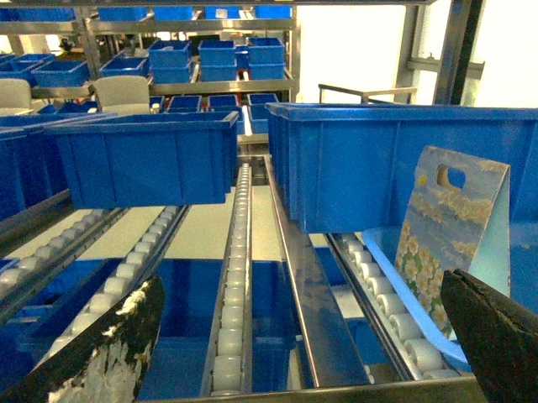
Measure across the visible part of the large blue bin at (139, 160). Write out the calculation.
Real span ≈ 31.8 cm
Endpoints: (64, 164), (229, 156)
Span in the image = √((229 - 64)² + (164 - 156)²) = 165 px
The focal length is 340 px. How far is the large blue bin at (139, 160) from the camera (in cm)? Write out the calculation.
Depth = focal length × real span / span in the image = 340 × 31.8 / 165 = 65.5 cm
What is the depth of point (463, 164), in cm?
29.0
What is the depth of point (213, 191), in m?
0.691
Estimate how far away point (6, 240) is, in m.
0.536
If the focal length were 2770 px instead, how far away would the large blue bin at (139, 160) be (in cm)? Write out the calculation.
Depth = focal length × real span / span in the image = 2770 × 31.8 / 165 = 533.9 cm
